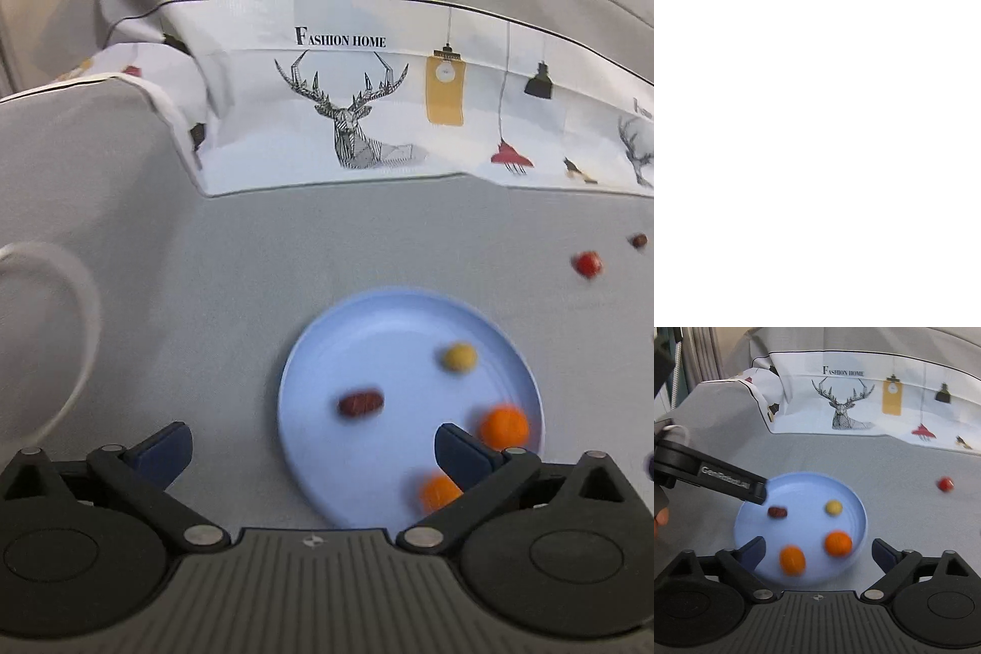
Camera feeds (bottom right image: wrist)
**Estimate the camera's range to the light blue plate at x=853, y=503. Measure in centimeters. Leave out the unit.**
30.0

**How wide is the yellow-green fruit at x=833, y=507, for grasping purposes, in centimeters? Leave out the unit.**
2.8

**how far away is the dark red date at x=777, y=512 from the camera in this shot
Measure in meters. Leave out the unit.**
0.293

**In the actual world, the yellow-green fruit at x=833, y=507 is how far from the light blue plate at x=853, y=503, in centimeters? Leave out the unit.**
3.3

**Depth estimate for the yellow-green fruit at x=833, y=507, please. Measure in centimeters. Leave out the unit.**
29.6

